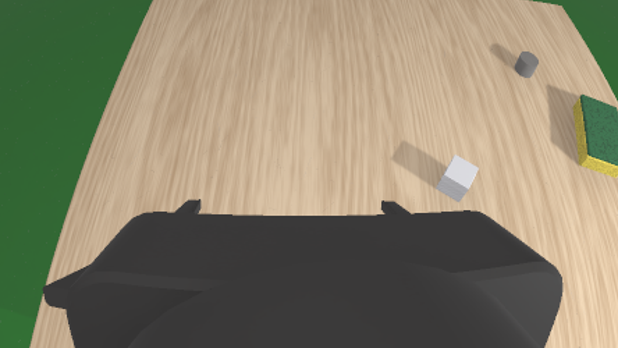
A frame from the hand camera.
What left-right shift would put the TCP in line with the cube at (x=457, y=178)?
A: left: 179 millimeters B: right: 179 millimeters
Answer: B
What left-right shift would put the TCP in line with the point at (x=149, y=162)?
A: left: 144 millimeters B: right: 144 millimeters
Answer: A
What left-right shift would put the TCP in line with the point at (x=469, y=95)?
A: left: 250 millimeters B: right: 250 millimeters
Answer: B
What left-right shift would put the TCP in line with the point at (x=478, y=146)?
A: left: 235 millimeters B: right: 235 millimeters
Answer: B
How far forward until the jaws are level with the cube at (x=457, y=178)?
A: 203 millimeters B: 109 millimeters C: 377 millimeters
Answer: A
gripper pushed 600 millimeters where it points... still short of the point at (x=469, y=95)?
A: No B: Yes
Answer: A
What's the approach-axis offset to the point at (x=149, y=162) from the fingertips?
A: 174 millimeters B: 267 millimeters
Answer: B
